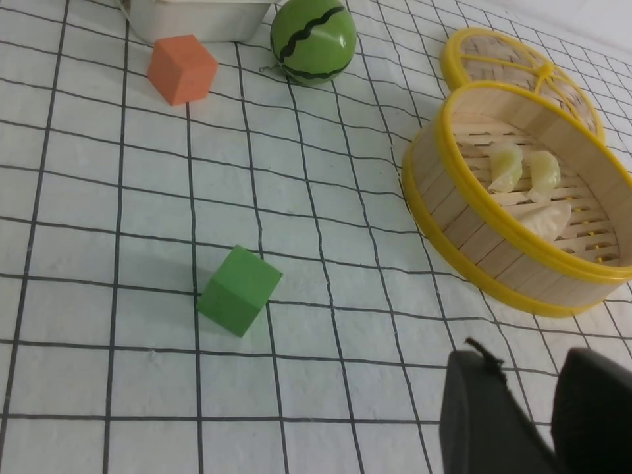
Roughly how far is the spot at pixel x=68, y=442 from the steamer @ x=526, y=249 in the actual scene? -> approx. 33.6 centimeters
Distance from camera: which is greater, the spot at pixel x=423, y=278 or the spot at pixel x=359, y=430? -> the spot at pixel x=423, y=278
Determine the distance from the spot at pixel x=610, y=441 to the spot at pixel x=246, y=242. -> approx. 33.8 centimeters
Less than 25 centimeters from the camera: is that where the spot at pixel x=5, y=154 is? (yes/no) -> no
Let me know whether the steamer @ x=526, y=249 is farther from the camera than 31 centimeters. (yes/no) -> yes
Give the depth of the spot at pixel x=246, y=242 relative to the camera. -> approx. 42.3 centimeters
The spot at pixel x=68, y=442 vs the spot at pixel x=610, y=441, which is nearer the lens? -> the spot at pixel x=610, y=441
From this vantage point, how far off is the spot at pixel x=17, y=248? -> approx. 34.1 centimeters
